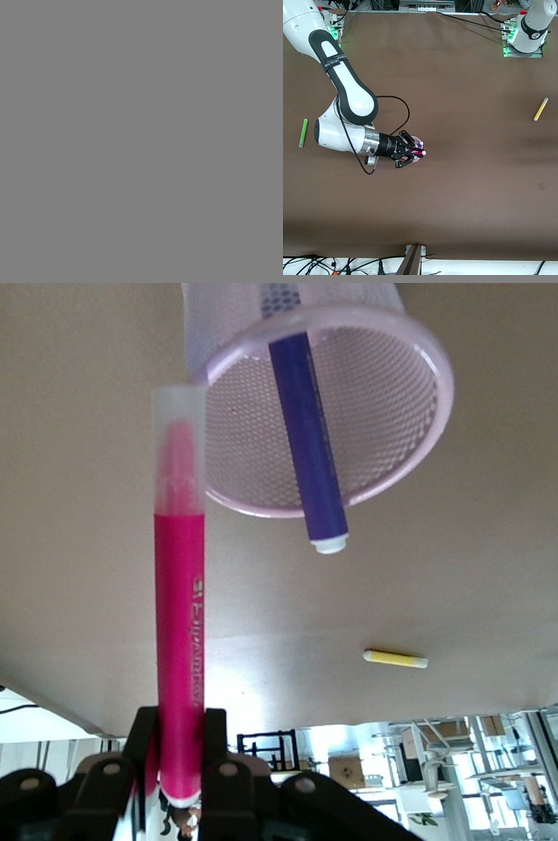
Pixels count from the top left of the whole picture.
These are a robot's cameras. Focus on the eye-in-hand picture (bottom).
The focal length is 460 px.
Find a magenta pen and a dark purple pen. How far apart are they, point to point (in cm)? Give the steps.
Magenta pen: at (177, 603), depth ≈ 13.3 cm
Dark purple pen: at (307, 431), depth ≈ 16.0 cm
Offset across the image ≈ 7.2 cm
Depth offset = 16.0 − 13.3 = 2.7 cm
Total distance = √(offset across the image² + depth offset²) = √(7.2² + 2.7²) = 7.7 cm
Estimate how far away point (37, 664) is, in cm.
65.2
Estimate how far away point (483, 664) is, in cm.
79.0
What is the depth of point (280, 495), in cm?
18.8
